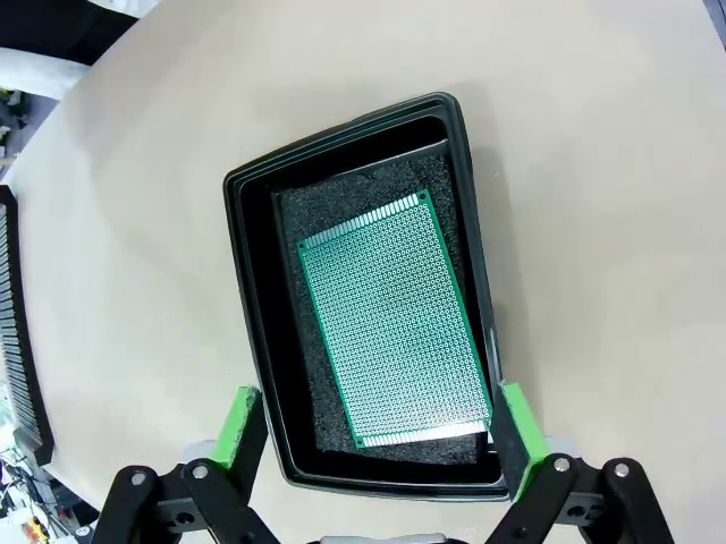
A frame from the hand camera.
Question: Say which is more distant from the camera: the tan counter located at x=590, y=170 or the shallow black tray located at x=252, y=329.
a. the tan counter
b. the shallow black tray
Answer: b

Question: The spot at pixel x=311, y=355 closer than the PCB located at x=391, y=319?
a. No
b. Yes
Answer: a

Question: For this image, is the camera closer to the spot at pixel x=626, y=476 or not, when compared with the spot at pixel x=380, y=220?
a. Yes
b. No
Answer: a

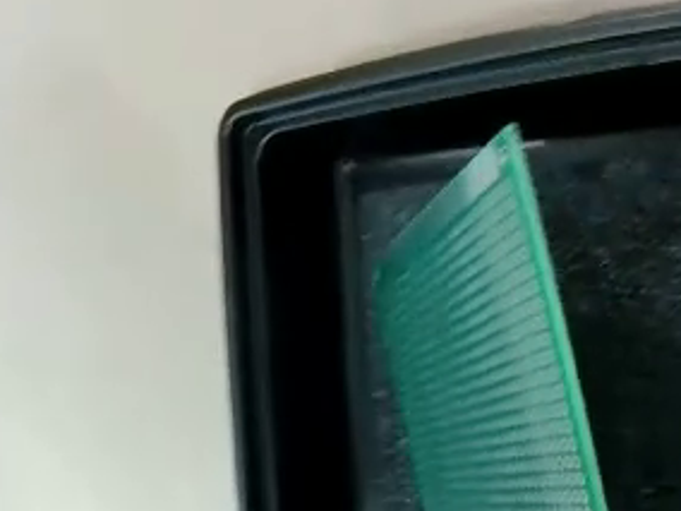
Question: Say which is more distant from the camera: the green PCB located at x=514, y=500 or the black tray located at x=252, y=401.
a. the green PCB
b. the black tray
Answer: b

Question: The spot at pixel x=46, y=418 closer than the spot at pixel x=224, y=493?
a. No
b. Yes
Answer: a

Question: For this image, is the camera closer to the spot at pixel x=34, y=303 or not, when compared with the spot at pixel x=610, y=20?
a. No
b. Yes
Answer: a

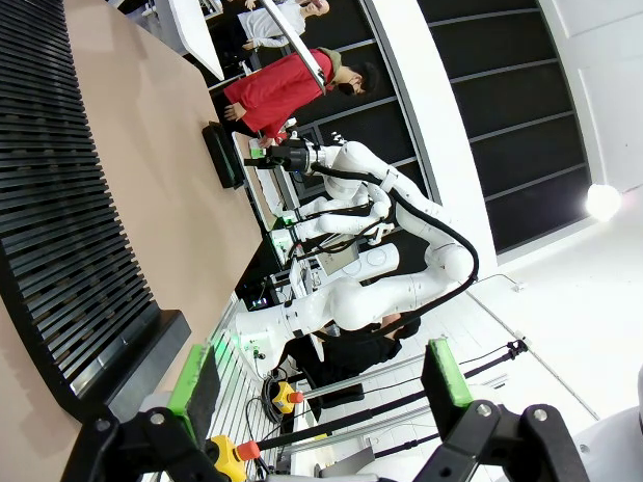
Question: Say which is more distant from the camera: the spot at pixel x=414, y=292 or the long black ribbed rack located at x=54, y=207.
a. the long black ribbed rack located at x=54, y=207
b. the spot at pixel x=414, y=292
Answer: b

Question: The spot at pixel x=580, y=339 closer than the spot at pixel x=594, y=28?
a. Yes
b. No
Answer: a

Question: For this image, is the camera closer to the spot at pixel x=411, y=4 or not, when compared with the spot at pixel x=247, y=446?
a. Yes
b. No
Answer: b

